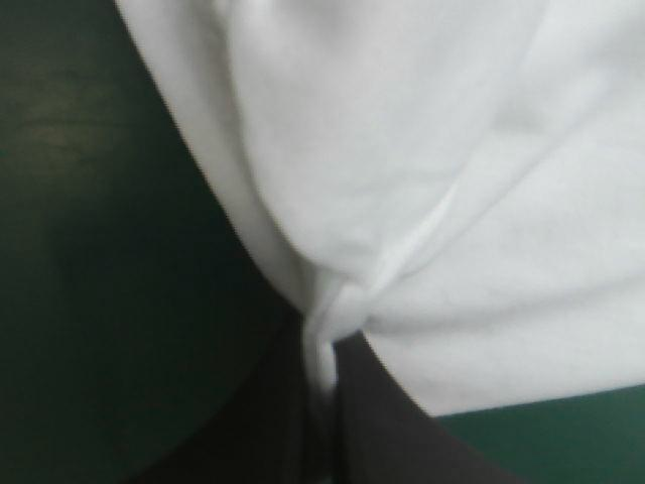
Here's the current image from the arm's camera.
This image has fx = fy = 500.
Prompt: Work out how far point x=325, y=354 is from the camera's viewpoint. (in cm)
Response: approximately 10.1 centimeters

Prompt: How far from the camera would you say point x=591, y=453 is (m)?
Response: approximately 0.148 meters

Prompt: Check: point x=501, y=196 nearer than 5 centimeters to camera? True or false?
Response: false

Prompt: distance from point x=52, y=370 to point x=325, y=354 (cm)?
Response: approximately 6.7 centimeters

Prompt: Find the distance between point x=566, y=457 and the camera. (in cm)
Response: approximately 14.8 centimeters

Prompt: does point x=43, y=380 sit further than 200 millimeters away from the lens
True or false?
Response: false

